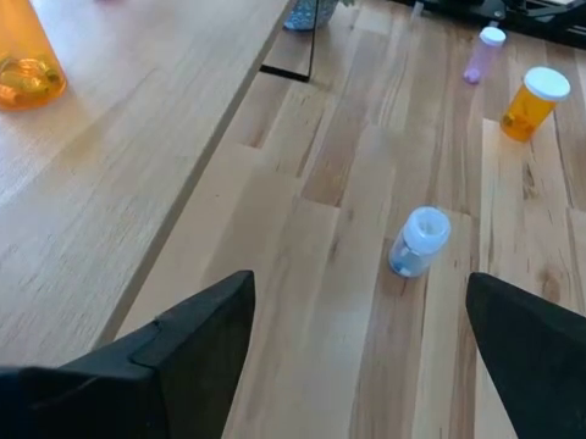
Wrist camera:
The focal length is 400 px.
1. If someone blew on the pink bottle at (492, 38) from the side facing the middle of the photo, which way would it drift in the image, right or left?
A. left B. right
B
2. After spinning the image half a turn, is the pink bottle at (492, 38) on the right-hand side?
A. yes B. no
B
3. A stop to keep the white cap at (546, 83) from being dragged toward the gripper should go on which side of the white cap at (546, 83), left or right, in the camera's view?
A. left B. right
A
